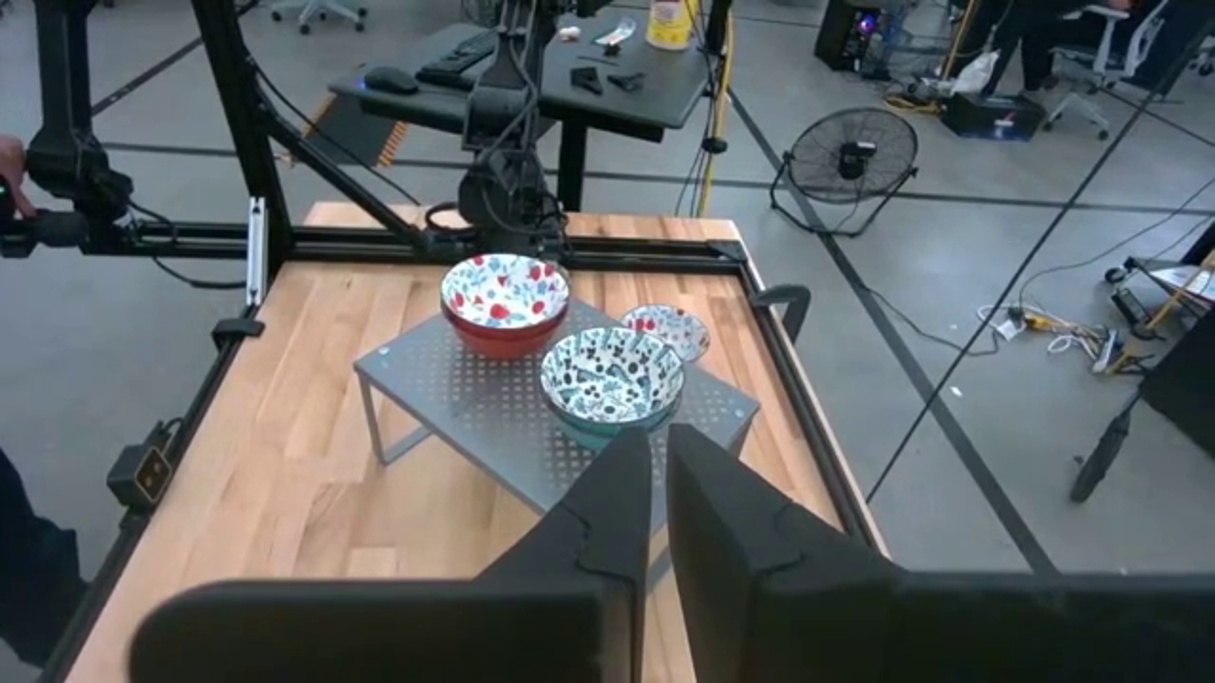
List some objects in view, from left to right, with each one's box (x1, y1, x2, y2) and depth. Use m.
black desk: [330, 9, 708, 211], 1.297 m
black computer mouse: [363, 66, 420, 95], 1.239 m
red patterned bowl: [442, 305, 568, 360], 0.561 m
teal speckled bowl: [539, 328, 683, 448], 0.487 m
small white speckled bowl: [621, 304, 710, 362], 0.829 m
black floor fan: [769, 108, 919, 237], 2.726 m
white office chair: [1044, 0, 1169, 140], 4.020 m
black desk: [1071, 222, 1215, 503], 2.034 m

